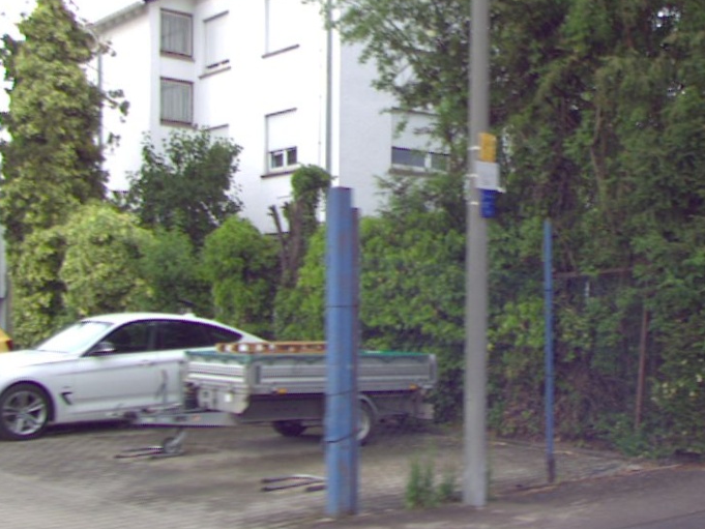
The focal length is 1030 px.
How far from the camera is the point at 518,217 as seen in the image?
12746mm

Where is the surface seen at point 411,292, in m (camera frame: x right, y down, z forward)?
(0.79, 0.35, 13.40)

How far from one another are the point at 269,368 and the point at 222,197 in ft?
38.9

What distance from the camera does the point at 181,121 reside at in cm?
2742

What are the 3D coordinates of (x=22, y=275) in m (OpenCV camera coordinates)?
(-7.38, 0.26, 23.63)

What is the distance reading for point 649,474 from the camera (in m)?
8.94

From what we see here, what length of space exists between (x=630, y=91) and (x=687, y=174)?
1087mm

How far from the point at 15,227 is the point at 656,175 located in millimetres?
17375

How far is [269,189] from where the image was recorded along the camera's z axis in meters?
24.7

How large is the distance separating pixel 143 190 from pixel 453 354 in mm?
11443

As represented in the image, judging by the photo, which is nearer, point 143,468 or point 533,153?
point 143,468

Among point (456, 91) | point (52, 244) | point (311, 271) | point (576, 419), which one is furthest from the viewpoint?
point (52, 244)

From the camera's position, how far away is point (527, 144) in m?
12.3

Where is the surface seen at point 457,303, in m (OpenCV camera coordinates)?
(1.32, 0.47, 12.70)

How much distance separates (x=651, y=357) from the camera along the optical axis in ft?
36.7

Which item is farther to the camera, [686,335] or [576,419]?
[576,419]

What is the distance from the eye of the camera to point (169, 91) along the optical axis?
89.6ft

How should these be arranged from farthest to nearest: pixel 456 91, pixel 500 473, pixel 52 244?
pixel 52 244
pixel 456 91
pixel 500 473

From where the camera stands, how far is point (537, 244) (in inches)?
482

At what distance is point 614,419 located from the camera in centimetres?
1128

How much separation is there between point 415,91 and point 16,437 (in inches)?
251

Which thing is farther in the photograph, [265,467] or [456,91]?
[456,91]

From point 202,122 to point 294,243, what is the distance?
11.5 m
